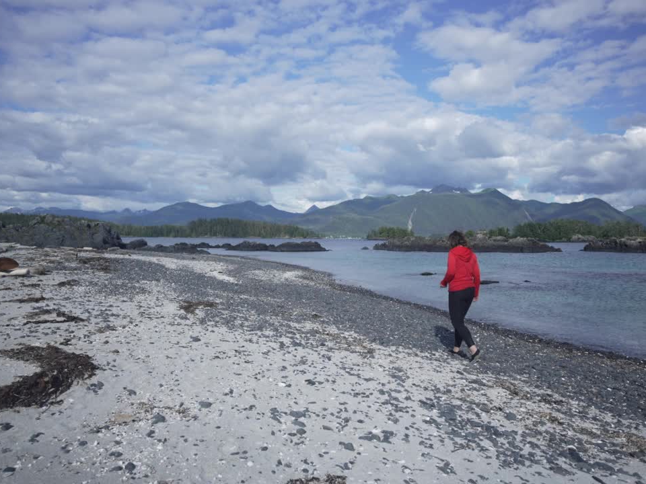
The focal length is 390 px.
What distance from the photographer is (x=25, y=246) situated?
44.8 m

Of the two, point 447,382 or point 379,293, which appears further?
point 379,293

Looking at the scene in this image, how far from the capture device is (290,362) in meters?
10.1

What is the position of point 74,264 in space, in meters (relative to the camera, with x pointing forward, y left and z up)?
(25.60, 15.66, -1.46)

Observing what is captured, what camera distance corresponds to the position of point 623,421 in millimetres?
7991

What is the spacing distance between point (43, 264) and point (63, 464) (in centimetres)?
2305

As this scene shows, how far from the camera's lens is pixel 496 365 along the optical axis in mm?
11374

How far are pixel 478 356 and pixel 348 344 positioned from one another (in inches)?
162

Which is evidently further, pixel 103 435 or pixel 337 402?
pixel 337 402

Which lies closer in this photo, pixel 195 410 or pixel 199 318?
pixel 195 410

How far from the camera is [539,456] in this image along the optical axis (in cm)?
630

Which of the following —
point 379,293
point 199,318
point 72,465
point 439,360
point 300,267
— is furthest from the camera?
point 300,267

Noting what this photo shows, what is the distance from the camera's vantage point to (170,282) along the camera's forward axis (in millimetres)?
23306

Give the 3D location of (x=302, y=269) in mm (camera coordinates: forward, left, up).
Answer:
(51292, 2566, -3643)

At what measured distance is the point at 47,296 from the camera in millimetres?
14750

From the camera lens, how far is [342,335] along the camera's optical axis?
14.0m

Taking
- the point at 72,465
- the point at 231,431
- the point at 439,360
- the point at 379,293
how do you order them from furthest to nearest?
the point at 379,293 → the point at 439,360 → the point at 231,431 → the point at 72,465

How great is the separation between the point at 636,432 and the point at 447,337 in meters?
7.34

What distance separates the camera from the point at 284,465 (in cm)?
557

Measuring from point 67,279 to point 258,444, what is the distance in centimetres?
1711

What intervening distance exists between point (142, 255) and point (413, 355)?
4142 cm

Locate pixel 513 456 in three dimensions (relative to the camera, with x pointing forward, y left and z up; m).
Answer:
(6.24, -3.16, -3.56)

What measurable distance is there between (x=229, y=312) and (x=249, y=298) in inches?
179
